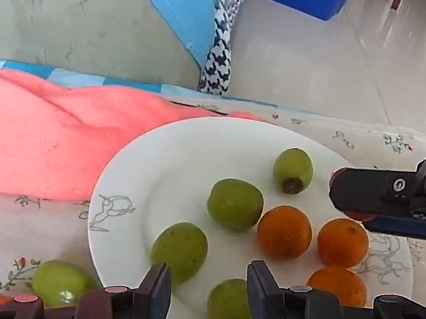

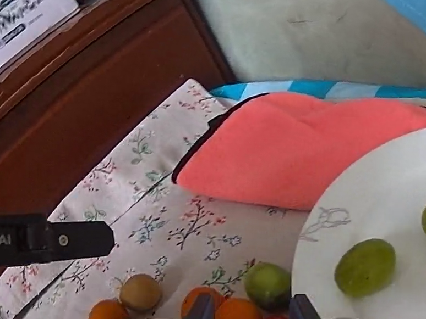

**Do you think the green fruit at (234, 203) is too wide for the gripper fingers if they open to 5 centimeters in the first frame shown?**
nope

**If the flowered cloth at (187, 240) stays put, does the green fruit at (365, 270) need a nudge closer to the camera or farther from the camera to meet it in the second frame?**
farther

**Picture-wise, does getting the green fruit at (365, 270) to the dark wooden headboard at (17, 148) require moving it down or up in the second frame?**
up

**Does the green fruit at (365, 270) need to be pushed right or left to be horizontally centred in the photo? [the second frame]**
left

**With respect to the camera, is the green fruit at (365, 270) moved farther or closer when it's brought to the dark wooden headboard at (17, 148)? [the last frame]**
farther

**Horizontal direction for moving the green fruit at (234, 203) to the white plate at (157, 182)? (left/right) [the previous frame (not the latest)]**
left

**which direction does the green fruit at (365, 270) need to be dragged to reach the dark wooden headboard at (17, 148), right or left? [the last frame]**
left

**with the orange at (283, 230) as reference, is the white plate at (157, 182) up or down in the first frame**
up

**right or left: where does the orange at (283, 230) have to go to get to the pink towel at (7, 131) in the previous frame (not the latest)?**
left

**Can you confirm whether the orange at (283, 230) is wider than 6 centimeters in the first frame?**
nope

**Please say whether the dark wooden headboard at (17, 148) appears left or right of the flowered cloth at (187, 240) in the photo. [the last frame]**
left

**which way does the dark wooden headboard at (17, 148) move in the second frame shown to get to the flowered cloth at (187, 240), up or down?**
down

